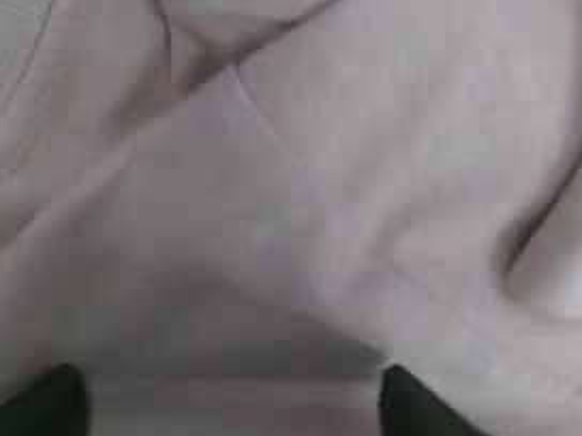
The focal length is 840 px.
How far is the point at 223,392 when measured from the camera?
0.150 m

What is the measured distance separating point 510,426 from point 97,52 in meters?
0.104

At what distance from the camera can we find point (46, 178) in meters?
0.143

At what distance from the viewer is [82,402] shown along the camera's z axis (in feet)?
0.455

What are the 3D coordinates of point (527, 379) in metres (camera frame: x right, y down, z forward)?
(0.045, 0.031, 0.159)

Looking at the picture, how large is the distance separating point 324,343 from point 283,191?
0.096ft

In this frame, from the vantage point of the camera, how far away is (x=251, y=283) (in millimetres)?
140

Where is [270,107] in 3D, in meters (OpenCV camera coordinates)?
(-0.003, -0.017, 0.135)

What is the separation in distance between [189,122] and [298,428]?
0.061 meters

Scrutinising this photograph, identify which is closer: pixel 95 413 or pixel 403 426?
pixel 403 426

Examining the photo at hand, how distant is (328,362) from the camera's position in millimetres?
150

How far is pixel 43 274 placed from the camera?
0.445 feet

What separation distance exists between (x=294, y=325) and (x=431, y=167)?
36 mm

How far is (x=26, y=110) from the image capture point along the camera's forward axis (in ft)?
0.457

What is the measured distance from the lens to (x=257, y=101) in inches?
5.31

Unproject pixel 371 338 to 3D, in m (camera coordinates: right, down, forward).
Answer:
(0.014, 0.022, 0.149)

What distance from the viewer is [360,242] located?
144mm

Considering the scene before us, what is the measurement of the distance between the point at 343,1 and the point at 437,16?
0.015 m

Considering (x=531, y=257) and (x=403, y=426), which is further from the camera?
(x=531, y=257)

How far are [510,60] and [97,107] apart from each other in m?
0.069
